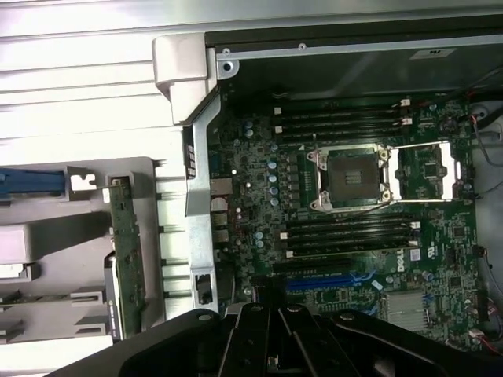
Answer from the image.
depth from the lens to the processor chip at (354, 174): 35.2cm
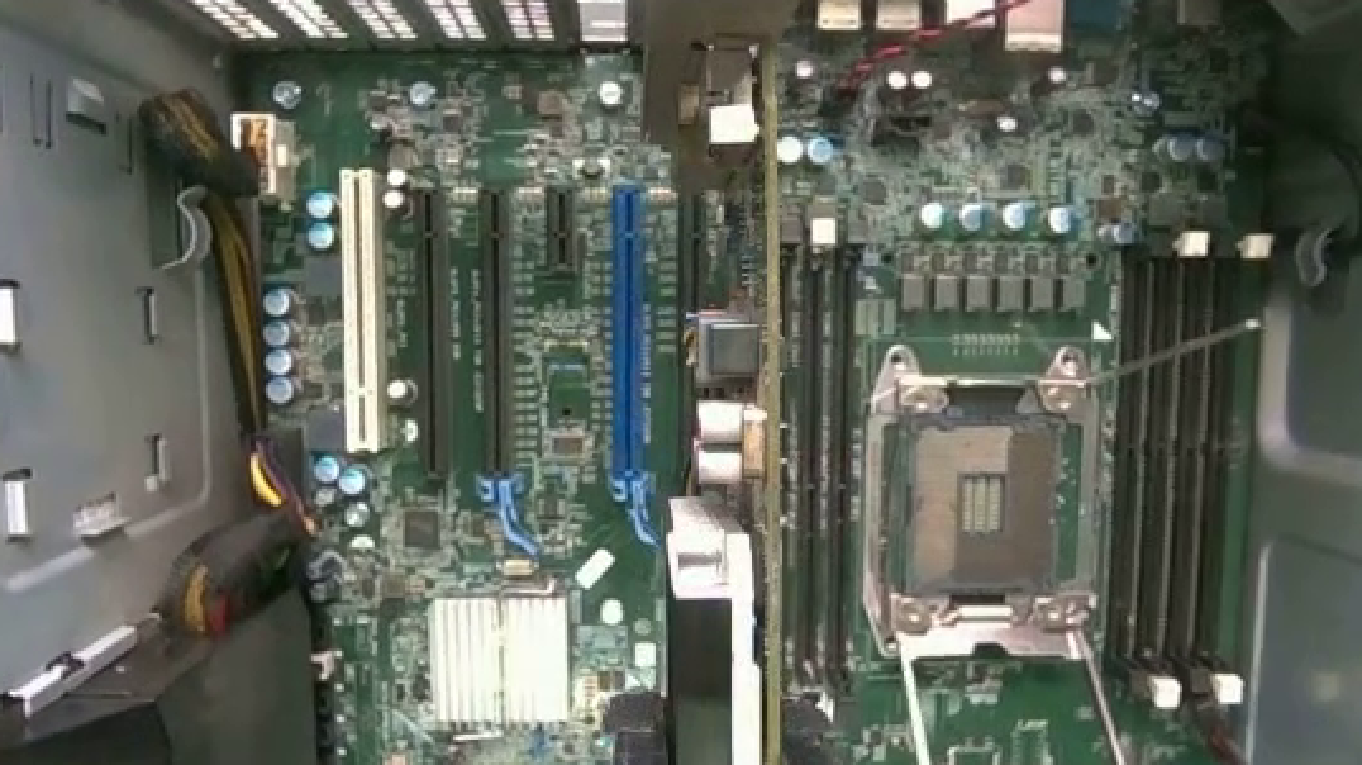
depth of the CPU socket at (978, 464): 32.4cm
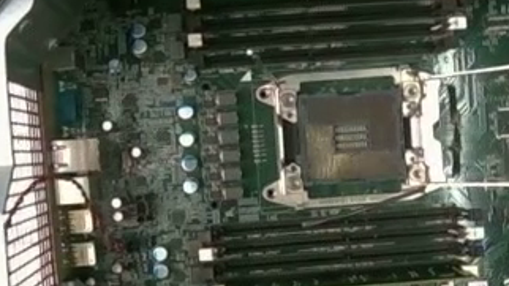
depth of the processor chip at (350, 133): 35.1cm
